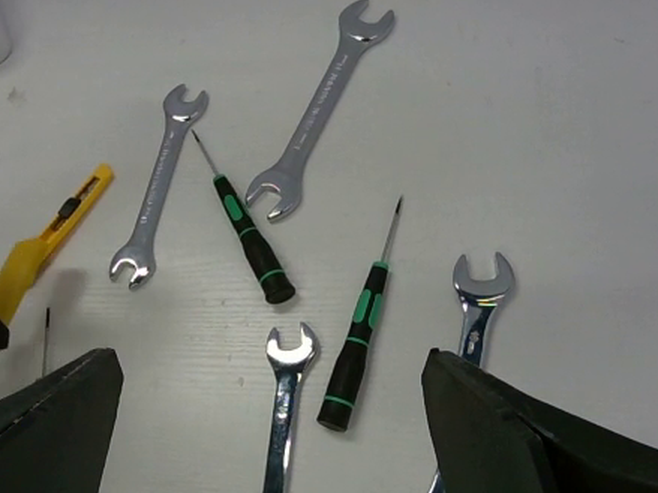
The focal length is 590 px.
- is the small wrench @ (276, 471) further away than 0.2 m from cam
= yep
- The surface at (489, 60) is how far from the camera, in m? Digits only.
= 0.400
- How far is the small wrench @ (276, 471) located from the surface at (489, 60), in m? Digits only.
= 0.288
